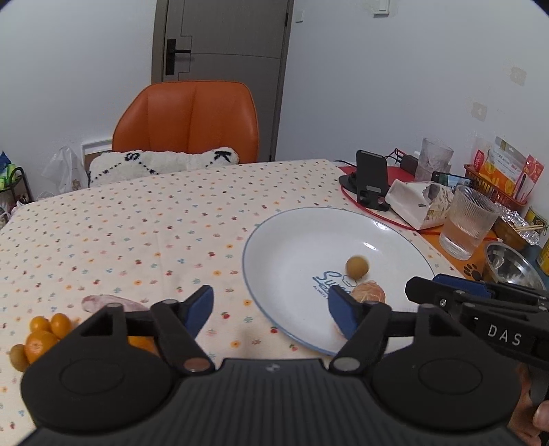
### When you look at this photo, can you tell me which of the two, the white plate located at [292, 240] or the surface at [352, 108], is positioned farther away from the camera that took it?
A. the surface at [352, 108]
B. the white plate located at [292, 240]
A. the surface at [352, 108]

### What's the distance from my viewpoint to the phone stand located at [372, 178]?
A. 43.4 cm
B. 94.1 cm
A. 43.4 cm

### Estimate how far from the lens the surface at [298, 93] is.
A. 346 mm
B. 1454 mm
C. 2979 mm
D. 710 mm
B. 1454 mm

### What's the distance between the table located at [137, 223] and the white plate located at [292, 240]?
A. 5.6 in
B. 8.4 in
B. 8.4 in

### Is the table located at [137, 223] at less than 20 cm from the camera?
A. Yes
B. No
B. No

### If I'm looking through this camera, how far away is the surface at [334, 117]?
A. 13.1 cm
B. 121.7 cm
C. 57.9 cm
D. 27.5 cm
B. 121.7 cm

